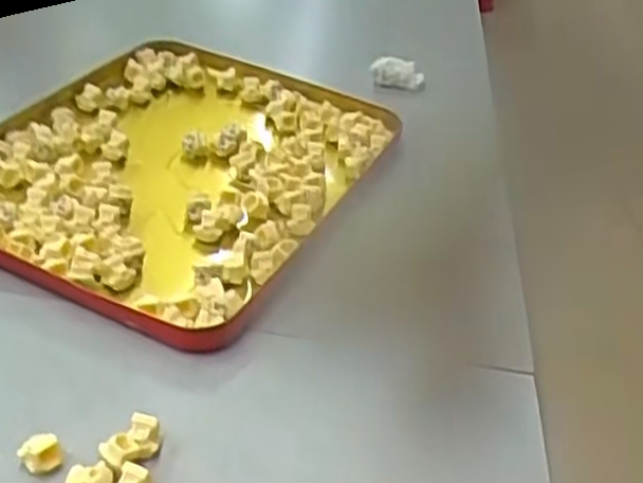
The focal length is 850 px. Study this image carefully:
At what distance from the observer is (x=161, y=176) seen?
50.4cm

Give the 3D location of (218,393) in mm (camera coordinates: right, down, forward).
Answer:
(-46, 67, 374)

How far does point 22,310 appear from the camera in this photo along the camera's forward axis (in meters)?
0.394

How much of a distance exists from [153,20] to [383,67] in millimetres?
681

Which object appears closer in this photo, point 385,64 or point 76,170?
point 76,170

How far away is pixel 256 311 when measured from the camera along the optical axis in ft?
1.294

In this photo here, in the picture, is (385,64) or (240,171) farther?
(385,64)

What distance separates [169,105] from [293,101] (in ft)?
0.275

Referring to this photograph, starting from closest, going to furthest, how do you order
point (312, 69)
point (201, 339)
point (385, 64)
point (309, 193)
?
point (201, 339) → point (309, 193) → point (385, 64) → point (312, 69)

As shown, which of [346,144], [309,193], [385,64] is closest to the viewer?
[309,193]

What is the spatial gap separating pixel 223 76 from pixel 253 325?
0.261 m

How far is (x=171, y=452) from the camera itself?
13.47 inches

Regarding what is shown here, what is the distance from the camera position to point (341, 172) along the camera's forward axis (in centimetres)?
51.6

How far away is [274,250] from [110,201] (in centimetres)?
9.5

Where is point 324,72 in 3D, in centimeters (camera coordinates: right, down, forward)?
(0.8, -53.6, 268.5)

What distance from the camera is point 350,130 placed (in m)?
0.546

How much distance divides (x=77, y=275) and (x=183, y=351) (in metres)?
0.066

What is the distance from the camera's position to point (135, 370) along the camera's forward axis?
37.3 cm

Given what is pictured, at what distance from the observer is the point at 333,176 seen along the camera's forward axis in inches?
20.31

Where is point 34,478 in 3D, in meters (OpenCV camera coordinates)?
(-0.110, 0.090, 0.320)

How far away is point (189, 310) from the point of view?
39.3 cm

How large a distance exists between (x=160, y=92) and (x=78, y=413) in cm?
28.5

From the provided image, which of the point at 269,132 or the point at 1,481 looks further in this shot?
the point at 269,132
